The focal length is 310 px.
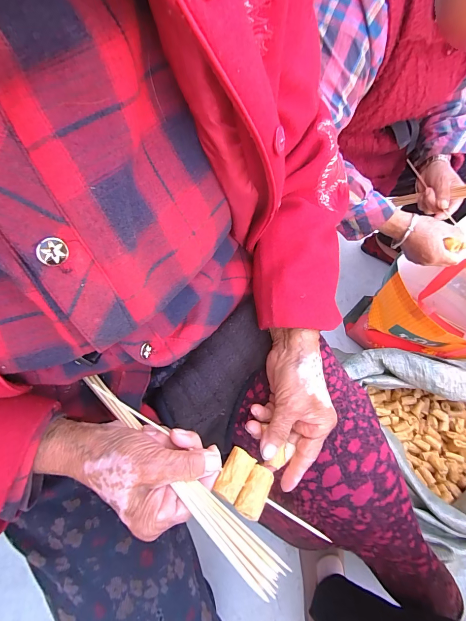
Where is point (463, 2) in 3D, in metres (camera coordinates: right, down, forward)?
(0.319, -0.427, 0.429)

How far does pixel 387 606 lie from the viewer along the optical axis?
0.459m

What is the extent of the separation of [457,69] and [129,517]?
32.67 inches

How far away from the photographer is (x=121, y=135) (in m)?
0.157

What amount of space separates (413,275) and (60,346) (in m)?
0.861

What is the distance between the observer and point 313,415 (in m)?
0.294

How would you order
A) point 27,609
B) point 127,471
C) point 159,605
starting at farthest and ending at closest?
point 27,609, point 159,605, point 127,471

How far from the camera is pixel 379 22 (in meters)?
0.416

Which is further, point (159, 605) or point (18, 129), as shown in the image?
point (159, 605)

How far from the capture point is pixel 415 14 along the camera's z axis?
421 millimetres

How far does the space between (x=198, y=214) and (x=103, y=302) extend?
90 mm

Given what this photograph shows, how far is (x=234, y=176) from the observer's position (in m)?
0.220

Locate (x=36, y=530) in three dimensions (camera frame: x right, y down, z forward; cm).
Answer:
(-16.9, 18.9, 26.6)

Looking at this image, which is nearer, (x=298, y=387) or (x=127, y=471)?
(x=127, y=471)

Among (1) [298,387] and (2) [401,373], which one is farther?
(2) [401,373]

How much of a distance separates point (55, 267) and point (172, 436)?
0.161m

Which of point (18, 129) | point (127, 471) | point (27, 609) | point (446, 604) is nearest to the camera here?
point (18, 129)

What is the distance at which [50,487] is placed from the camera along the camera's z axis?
0.899 ft

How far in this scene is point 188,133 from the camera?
8.06 inches

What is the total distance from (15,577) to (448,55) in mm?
1238

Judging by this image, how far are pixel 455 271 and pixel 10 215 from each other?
2.858ft

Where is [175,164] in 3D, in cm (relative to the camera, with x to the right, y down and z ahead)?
(-3.8, -9.6, 20.4)

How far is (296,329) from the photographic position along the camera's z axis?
1.009 feet
